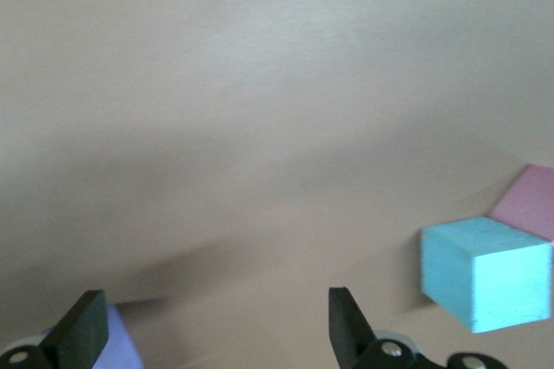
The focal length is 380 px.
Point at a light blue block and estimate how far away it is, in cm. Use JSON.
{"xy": [486, 268], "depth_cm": 26.0}
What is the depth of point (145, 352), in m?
0.29
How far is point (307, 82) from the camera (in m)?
0.28
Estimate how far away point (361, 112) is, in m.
0.29
